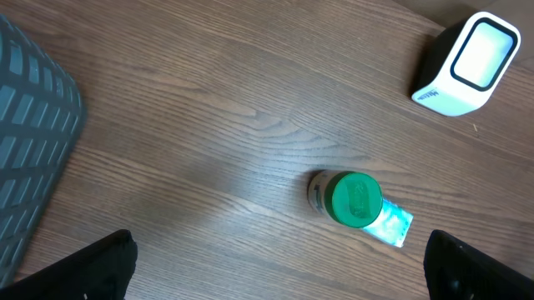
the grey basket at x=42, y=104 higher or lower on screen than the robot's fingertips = higher
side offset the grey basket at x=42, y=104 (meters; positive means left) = +0.19
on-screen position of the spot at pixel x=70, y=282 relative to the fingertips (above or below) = below
